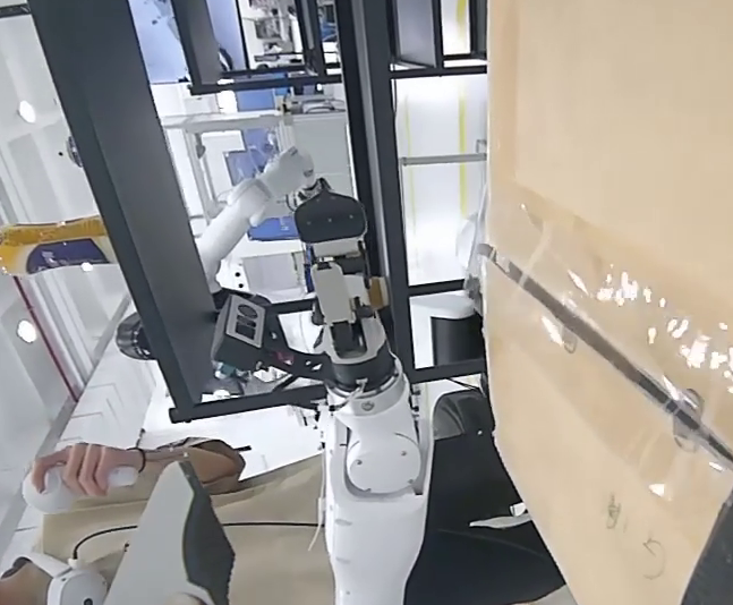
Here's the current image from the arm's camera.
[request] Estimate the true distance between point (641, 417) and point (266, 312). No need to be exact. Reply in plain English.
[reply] Approximately 44 centimeters.
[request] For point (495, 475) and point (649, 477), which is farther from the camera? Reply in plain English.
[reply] Point (495, 475) is further away.
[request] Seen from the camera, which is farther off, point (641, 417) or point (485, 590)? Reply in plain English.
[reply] Looks like point (485, 590).
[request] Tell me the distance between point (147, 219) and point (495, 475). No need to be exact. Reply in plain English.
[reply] roughly 60 centimeters
